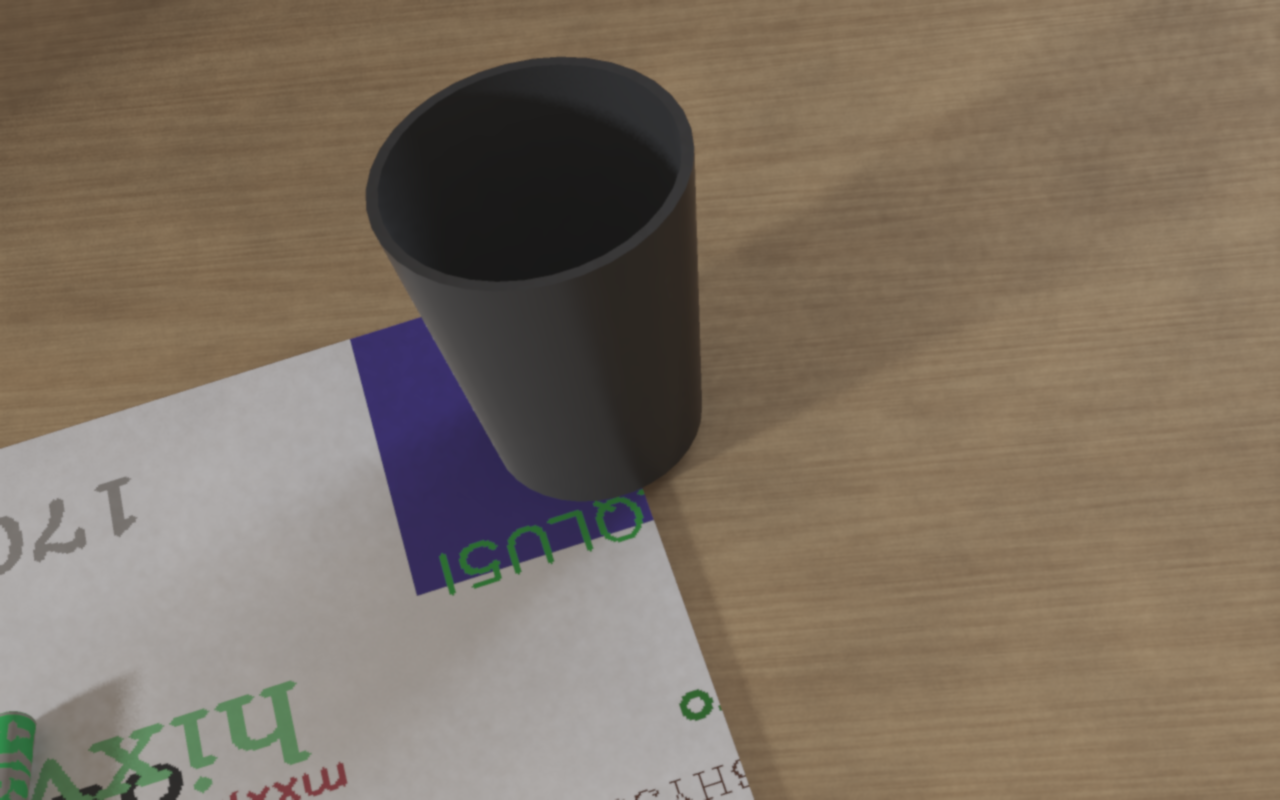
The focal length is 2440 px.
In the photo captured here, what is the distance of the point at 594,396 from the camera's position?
1.949 ft

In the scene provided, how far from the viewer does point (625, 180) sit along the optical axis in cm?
62.3

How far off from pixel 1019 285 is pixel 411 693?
199 millimetres

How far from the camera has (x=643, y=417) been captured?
0.610 meters

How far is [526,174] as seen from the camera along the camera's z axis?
0.627 metres

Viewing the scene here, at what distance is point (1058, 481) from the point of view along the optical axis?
61.5cm

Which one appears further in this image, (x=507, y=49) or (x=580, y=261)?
(x=507, y=49)

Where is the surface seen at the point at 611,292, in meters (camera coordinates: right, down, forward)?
(-0.007, -0.025, 0.565)

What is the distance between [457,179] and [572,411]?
6.9 centimetres

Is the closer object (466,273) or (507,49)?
(466,273)

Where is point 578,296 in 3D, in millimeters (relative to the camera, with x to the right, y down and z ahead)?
(-14, -24, 562)

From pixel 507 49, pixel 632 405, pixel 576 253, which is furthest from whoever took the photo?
pixel 507 49

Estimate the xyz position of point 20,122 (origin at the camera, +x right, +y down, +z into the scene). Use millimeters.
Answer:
(-198, -89, 779)

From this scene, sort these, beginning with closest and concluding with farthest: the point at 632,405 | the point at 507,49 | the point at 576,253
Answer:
the point at 632,405
the point at 576,253
the point at 507,49

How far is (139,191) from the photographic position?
747 millimetres

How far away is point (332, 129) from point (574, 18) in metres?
0.084

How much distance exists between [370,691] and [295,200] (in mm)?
188

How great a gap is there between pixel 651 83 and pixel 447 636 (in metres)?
0.147

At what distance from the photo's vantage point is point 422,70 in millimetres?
762

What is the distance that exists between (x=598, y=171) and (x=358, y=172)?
134 millimetres

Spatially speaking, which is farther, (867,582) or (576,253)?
(576,253)

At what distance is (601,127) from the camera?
2.017 ft

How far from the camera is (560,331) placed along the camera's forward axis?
57.0cm
